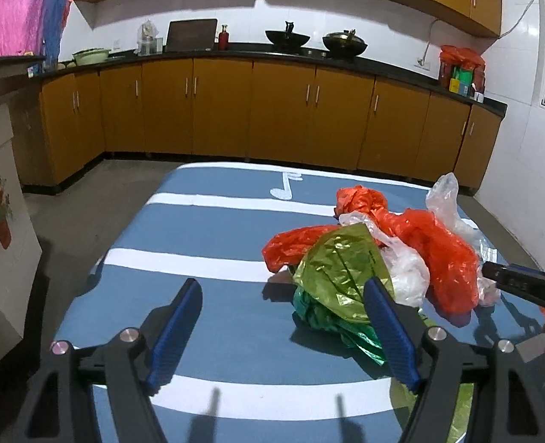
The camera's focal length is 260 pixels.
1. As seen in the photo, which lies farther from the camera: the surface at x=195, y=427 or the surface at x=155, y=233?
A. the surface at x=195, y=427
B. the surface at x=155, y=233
B
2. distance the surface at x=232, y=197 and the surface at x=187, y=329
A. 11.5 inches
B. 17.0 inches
A
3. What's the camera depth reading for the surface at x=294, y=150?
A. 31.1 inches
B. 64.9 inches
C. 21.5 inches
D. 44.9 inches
B
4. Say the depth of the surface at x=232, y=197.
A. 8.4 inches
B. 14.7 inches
B
